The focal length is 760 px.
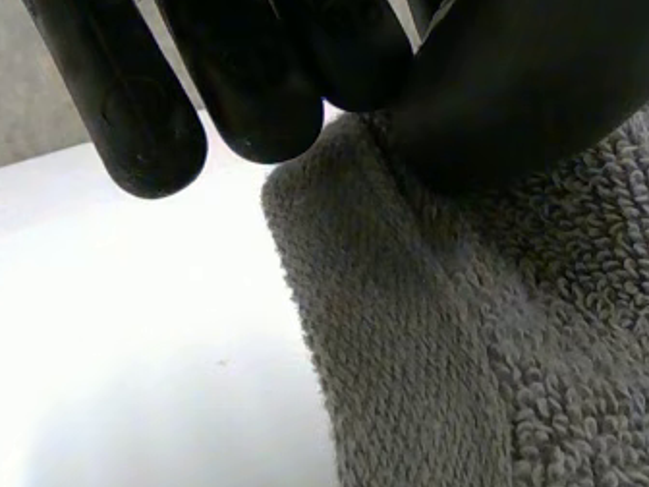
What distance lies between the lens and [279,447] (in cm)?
25.6

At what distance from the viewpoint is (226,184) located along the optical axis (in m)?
0.47

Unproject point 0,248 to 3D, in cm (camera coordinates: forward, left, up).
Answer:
(45.1, 18.6, -0.2)

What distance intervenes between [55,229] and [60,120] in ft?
0.59

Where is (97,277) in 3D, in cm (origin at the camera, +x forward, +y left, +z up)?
(39.0, 11.3, -1.6)

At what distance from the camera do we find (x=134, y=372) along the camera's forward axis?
30.8cm

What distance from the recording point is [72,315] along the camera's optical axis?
358 mm

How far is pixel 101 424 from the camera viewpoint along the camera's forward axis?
0.28 m

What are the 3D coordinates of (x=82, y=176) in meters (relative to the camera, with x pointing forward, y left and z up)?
(0.544, 0.170, 0.048)

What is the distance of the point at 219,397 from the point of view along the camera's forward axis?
284mm

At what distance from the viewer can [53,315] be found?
1.187 feet

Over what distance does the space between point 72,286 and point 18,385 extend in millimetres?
78

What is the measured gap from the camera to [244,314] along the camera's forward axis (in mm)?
332

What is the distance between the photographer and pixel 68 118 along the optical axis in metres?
0.61
